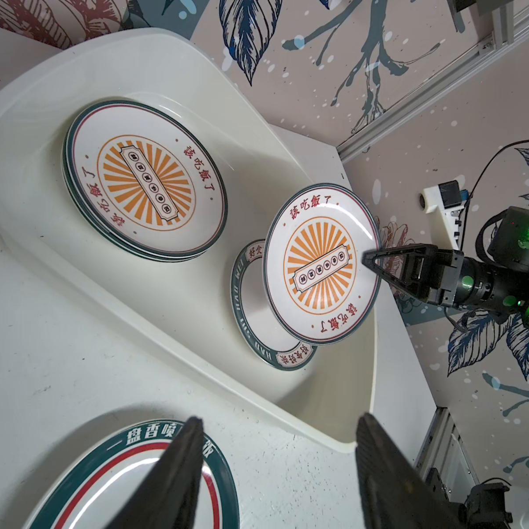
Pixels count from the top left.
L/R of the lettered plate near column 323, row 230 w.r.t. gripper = right
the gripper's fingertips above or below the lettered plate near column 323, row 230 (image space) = below
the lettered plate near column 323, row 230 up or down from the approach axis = down
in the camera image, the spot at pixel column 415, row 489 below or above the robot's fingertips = below
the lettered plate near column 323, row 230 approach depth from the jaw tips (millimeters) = 281
